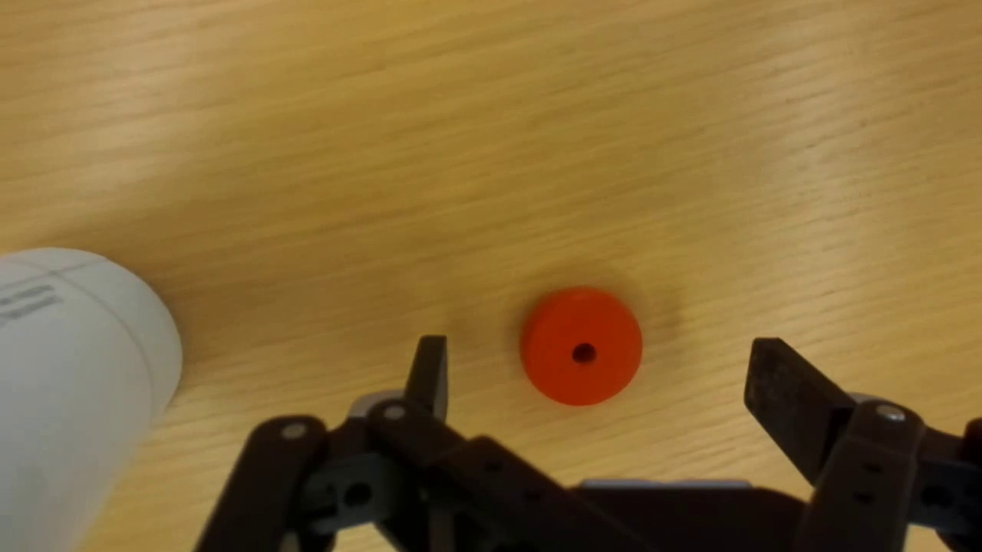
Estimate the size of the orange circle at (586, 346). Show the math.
Real span ≈ 3.6 cm
Edges: (521, 346), (641, 346)
Span in the image = 641 - 521 = 120 px
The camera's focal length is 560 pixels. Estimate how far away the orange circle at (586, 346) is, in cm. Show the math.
Distance from the camera = focal length × real span / span in the image = 560 × 3.6 / 120 = 16.8 cm
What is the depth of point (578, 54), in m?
0.152
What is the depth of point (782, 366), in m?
0.141
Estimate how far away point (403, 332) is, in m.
0.171
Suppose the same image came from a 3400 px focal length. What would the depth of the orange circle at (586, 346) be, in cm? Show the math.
Distance from the camera = focal length × real span / span in the image = 3400 × 3.6 / 120 = 102.0 cm
